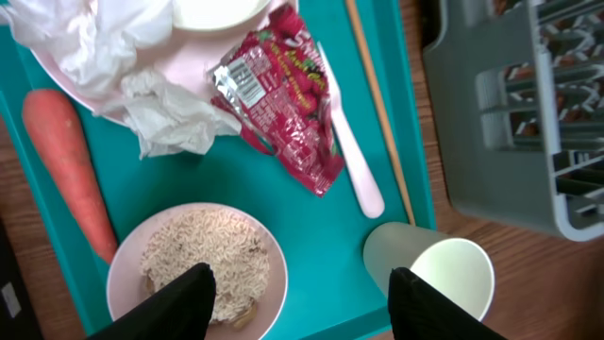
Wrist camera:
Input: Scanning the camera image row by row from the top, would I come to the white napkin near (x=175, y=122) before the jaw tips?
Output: Yes.
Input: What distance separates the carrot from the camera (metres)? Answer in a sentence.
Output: I'd estimate 0.201m.
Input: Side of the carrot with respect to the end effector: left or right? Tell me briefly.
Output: Left, I think.
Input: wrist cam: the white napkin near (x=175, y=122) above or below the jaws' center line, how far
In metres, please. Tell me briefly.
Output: Just 0.017m up.
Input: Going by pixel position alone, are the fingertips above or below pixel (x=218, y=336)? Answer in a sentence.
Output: In the 2D image, the fingertips are above pixel (x=218, y=336).
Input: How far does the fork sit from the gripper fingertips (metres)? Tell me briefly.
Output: Something like 0.191m.
